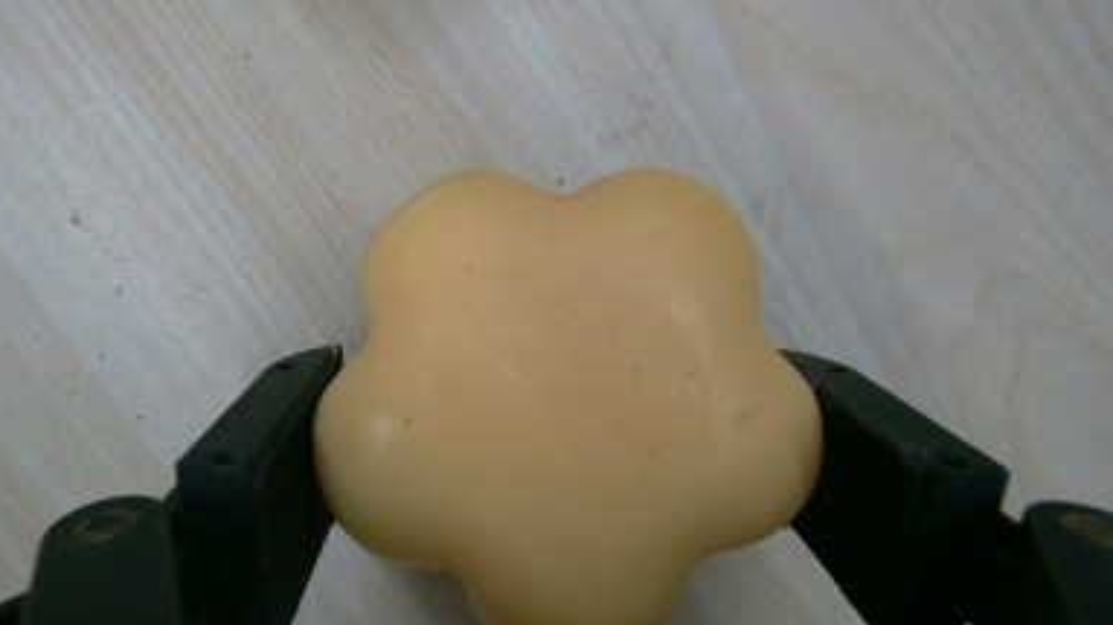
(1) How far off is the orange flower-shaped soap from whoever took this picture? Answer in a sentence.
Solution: Measured from the camera, the orange flower-shaped soap is 2.7 in away.
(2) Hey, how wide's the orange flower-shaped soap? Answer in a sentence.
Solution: Width-wise, the orange flower-shaped soap comes in at 2.3 in.
